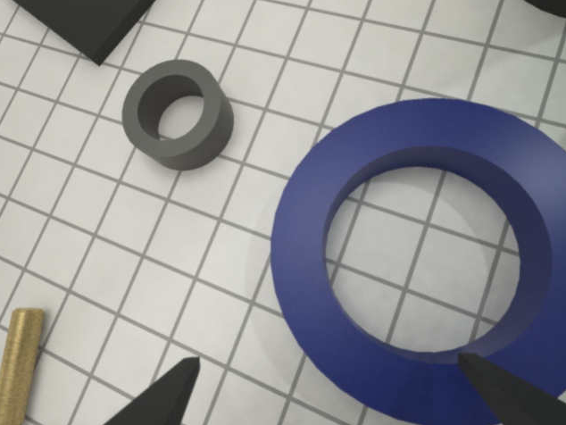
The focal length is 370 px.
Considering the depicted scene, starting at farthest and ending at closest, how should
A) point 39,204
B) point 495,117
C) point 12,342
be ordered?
point 39,204 > point 12,342 > point 495,117

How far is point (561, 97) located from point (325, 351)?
0.14 meters

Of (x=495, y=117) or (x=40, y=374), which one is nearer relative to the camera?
(x=495, y=117)

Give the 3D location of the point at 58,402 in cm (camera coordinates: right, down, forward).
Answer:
(-10.1, 8.6, 16.5)

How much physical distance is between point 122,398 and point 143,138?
0.12 meters

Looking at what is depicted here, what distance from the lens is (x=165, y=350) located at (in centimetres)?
16.1

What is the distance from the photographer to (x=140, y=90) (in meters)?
0.17

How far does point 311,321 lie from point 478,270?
0.234 ft

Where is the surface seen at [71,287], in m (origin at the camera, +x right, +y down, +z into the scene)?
(-0.101, 0.036, 0.176)

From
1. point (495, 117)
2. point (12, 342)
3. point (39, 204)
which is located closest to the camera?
point (495, 117)

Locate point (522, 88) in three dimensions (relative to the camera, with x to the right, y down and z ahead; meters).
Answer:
(0.103, -0.053, 0.157)

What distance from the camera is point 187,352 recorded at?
160mm

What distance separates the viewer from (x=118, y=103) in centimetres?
19.3

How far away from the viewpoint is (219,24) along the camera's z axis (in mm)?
192

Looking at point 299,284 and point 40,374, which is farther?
point 40,374

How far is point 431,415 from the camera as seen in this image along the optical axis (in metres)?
0.12

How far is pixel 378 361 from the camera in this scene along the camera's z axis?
4.86 inches

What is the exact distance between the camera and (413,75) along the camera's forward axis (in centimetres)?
16.7

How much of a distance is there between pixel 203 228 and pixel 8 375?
0.10m

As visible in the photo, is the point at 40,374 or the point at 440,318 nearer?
the point at 440,318

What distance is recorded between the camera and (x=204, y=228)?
0.17 metres

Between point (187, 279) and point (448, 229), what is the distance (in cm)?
11.5
